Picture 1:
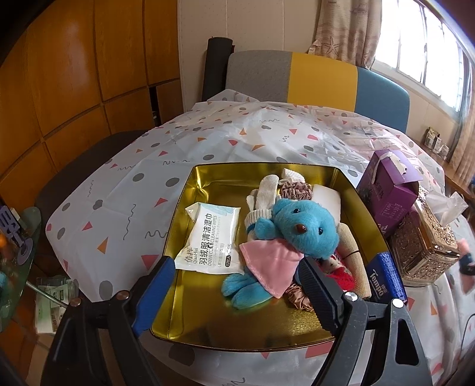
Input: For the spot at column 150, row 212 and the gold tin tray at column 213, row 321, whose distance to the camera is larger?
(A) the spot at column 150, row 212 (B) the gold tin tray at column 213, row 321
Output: A
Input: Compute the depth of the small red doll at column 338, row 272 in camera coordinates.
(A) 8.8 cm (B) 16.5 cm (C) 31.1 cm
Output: B
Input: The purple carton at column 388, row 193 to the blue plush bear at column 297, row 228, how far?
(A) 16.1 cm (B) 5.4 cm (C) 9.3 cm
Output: A
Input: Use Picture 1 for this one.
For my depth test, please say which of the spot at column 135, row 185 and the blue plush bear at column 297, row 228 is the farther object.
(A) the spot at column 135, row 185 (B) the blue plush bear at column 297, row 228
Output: A
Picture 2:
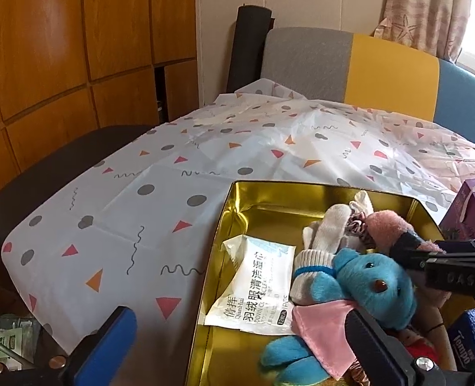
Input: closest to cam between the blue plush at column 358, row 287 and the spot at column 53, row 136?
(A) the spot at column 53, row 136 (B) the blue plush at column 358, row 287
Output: B
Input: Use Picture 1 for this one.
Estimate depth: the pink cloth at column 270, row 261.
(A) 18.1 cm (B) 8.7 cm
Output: A
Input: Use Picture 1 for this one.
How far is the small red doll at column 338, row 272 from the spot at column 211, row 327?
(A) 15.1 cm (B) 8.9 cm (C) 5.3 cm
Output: A
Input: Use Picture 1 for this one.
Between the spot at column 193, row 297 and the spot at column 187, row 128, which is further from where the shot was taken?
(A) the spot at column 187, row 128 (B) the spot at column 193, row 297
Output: A
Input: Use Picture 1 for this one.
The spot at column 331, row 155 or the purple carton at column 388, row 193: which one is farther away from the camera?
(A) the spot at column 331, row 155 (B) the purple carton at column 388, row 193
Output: A
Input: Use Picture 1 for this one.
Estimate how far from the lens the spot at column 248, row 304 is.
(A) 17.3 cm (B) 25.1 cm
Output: A
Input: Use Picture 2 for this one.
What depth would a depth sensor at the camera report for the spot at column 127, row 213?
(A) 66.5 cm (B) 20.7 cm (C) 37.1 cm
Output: C
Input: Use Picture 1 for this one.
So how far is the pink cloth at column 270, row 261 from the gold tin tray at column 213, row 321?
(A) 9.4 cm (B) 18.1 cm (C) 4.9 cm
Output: A
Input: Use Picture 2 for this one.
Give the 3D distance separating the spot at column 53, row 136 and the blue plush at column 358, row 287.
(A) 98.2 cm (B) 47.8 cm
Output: A
